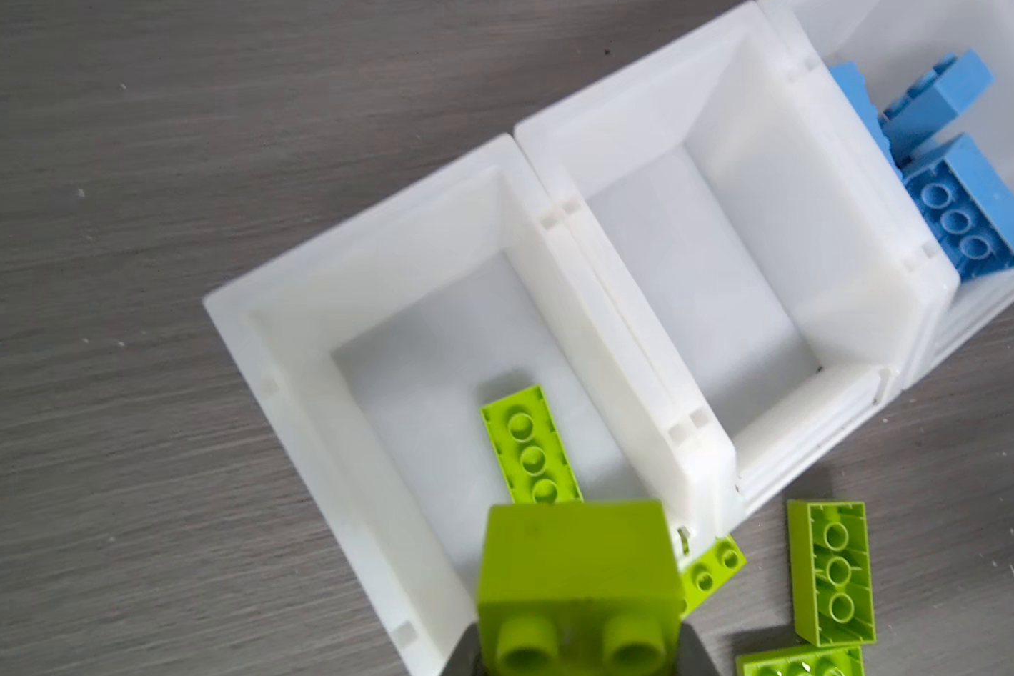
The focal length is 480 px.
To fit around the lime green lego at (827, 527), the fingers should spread 4 cm.
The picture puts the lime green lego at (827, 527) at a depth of 24 cm.
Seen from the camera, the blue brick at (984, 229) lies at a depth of 24 cm.
